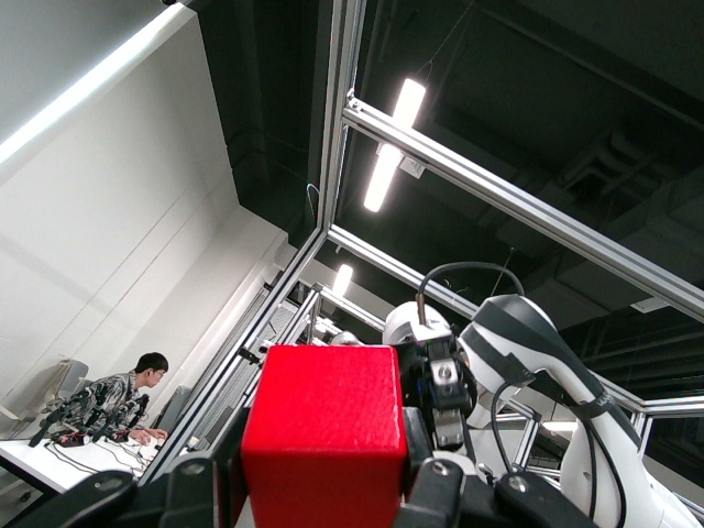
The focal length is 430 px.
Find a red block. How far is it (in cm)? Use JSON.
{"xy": [323, 444], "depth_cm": 11.7}
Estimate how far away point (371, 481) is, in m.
0.120
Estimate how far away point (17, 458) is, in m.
1.604
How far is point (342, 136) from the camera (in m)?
0.935
